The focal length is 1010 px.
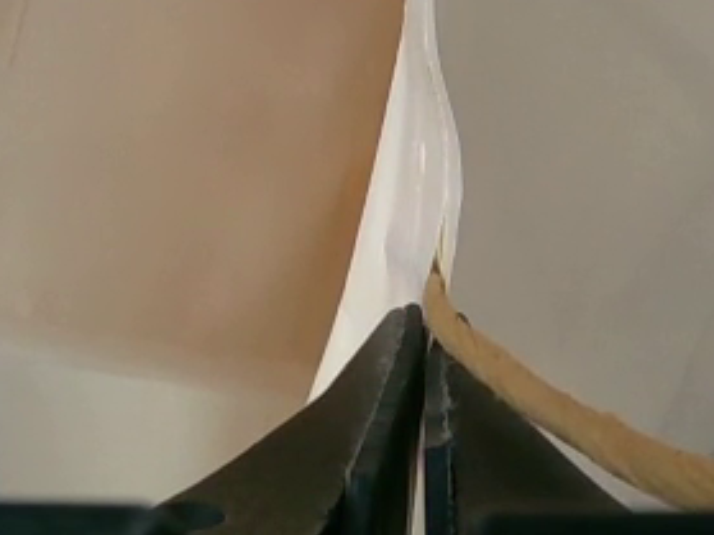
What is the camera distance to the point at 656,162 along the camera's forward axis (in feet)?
0.872

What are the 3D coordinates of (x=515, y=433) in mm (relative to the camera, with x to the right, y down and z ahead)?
(16, 16, 98)

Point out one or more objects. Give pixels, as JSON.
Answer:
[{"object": "paper bag", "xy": [674, 29]}]

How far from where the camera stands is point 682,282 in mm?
301

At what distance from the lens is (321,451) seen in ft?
0.311

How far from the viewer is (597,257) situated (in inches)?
10.42

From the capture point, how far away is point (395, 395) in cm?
11.2

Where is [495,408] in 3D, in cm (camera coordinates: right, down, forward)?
(1.5, 1.5, 10.6)

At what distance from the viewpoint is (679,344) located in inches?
12.42

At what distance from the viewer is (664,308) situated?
299 millimetres

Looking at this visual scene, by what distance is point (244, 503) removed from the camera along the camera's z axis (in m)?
0.083
